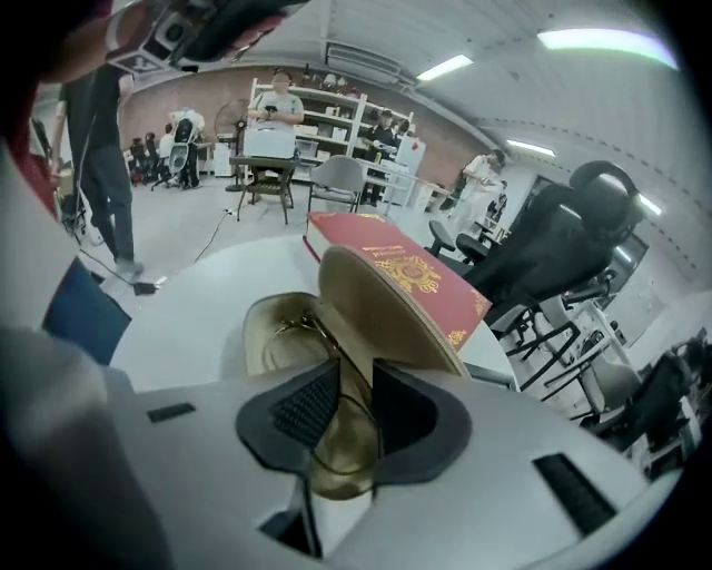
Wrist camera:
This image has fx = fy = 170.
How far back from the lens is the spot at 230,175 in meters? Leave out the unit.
2.75
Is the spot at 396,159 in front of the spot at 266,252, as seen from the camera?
no
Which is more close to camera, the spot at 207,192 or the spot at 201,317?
spot at 201,317
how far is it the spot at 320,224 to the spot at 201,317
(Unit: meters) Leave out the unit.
0.20
